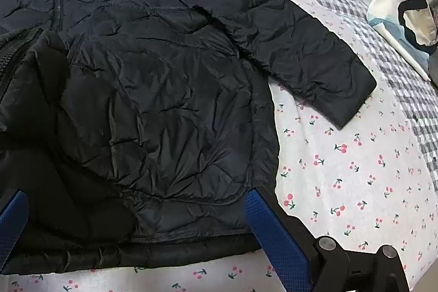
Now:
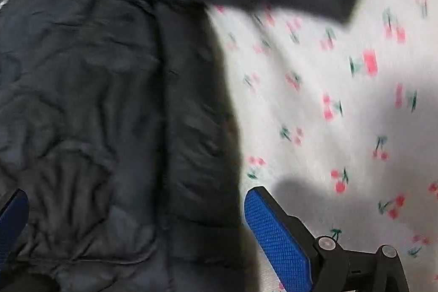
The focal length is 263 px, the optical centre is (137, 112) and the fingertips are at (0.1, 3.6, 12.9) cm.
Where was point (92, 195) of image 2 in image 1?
[199, 153]
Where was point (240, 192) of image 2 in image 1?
[277, 182]
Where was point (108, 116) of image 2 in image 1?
[217, 110]
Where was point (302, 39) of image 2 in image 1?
[315, 125]
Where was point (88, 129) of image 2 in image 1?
[205, 111]
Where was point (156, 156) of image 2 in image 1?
[249, 146]
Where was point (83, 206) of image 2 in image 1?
[189, 158]
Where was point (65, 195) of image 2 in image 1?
[178, 146]
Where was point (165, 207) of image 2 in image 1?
[250, 175]
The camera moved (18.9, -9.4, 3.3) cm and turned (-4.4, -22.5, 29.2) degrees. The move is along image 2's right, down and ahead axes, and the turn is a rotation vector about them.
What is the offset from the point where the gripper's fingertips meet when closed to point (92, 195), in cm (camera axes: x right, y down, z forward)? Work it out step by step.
Same point in image 1: (199, 153)
Lens distortion: small
With the camera's turn undone = (199, 153) rotated by (4.4, 22.5, -29.2) degrees = (331, 67)
Disparity in x = 331 - 92 = 239 px
Pixels from centre = 331 - 137 = 194 px
Depth = (focal length * move right - pixels from centre * move ahead) / disparity = (263 * 18.9 - 194 * 3.3) / 239 = (4970.7 - 640.2) / 239 = 4330.5 / 239 = 18.1 cm
Right of the camera: about -3.2 cm
Down from the camera: about 6.0 cm
Offset = (right, down, depth) - fingertips = (-3.2, 6.0, 18.1) - (0.1, 3.6, 12.9) = (-3.3, 2.4, 5.2) cm
Between the fingers? no
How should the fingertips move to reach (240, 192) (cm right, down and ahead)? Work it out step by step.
Same point in image 1: (277, 182)
Lens distortion: too large to triangulate
Estimated depth: about 14.0 cm
Right of the camera: about 6.0 cm
Down from the camera: about 4.7 cm
Offset = (right, down, depth) - fingertips = (6.0, 4.7, 14.0) - (0.1, 3.6, 12.9) = (5.9, 1.1, 1.1) cm
Between the fingers? no
